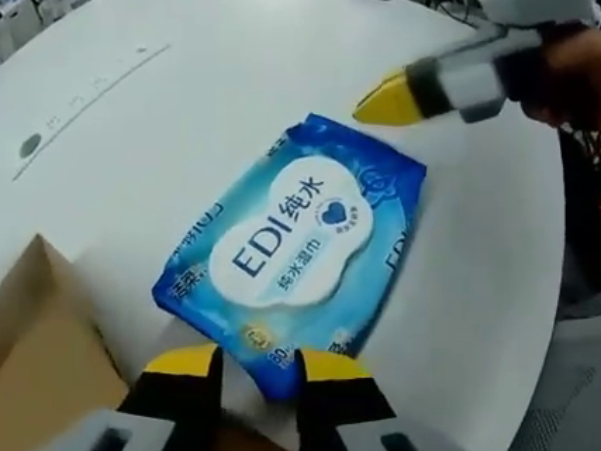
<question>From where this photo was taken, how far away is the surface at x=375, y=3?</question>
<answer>It's roughly 44 cm from the lens.</answer>
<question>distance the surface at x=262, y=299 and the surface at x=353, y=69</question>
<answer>Estimated: 29 cm.</answer>
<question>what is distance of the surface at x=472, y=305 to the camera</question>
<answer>Depth: 20 cm.</answer>
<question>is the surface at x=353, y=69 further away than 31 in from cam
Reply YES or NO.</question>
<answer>NO.</answer>
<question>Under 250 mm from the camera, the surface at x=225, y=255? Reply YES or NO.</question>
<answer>YES.</answer>
